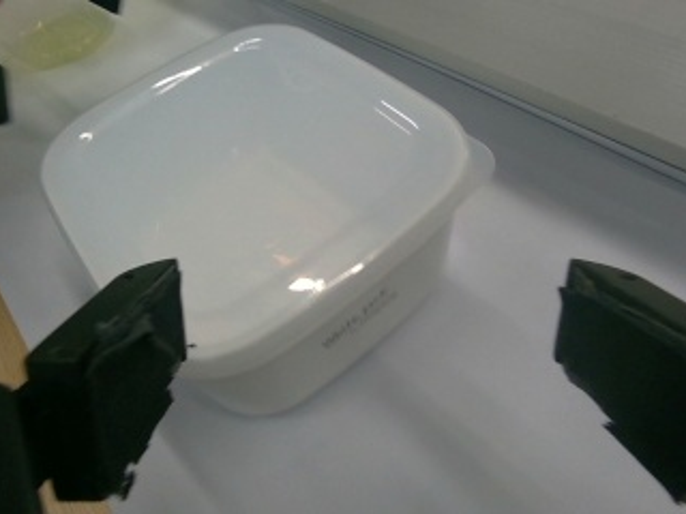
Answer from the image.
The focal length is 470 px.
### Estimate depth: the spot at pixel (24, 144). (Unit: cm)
27.3 centimetres

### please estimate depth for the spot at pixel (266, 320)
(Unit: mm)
115 millimetres

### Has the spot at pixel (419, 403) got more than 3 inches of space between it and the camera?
yes

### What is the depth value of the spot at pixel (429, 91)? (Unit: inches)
9.9 inches

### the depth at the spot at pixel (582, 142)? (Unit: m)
0.217 metres

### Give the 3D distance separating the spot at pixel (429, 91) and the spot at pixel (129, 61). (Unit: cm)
20.3 centimetres

